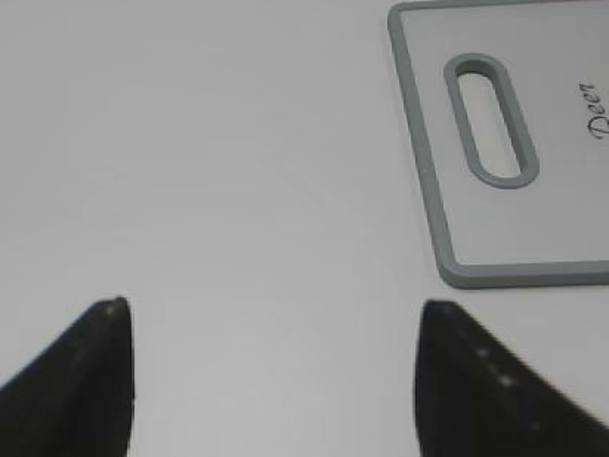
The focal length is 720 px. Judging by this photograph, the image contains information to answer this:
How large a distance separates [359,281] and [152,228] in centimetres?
12.0

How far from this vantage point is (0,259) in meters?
0.397

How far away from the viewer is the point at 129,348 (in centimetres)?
11.7

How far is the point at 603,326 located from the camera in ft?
1.242

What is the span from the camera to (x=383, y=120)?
1.495ft

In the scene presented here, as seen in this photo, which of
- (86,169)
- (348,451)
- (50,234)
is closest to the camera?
(348,451)

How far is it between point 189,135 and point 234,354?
0.492 feet

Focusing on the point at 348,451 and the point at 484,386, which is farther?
the point at 348,451

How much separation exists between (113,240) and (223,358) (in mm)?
97

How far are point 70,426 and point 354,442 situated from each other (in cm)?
27.0

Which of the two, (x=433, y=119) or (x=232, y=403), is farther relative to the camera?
(x=433, y=119)

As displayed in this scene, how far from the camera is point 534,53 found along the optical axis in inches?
18.92

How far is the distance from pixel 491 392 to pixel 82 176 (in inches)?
14.81

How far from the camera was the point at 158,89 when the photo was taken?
18.55 inches

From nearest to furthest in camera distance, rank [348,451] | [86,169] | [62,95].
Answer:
1. [348,451]
2. [86,169]
3. [62,95]

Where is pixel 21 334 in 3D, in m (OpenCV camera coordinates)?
(-0.145, 0.054, 0.372)

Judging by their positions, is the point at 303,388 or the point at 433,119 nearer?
the point at 303,388

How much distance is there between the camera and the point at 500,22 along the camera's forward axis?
0.498m

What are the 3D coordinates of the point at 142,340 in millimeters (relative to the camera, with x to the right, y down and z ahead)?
(-82, 57, 371)

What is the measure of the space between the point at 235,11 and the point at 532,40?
0.679ft

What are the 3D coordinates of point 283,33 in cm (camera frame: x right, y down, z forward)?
(-1.5, -13.8, 50.3)

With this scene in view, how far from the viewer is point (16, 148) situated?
1.451ft

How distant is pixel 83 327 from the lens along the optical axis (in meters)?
0.105
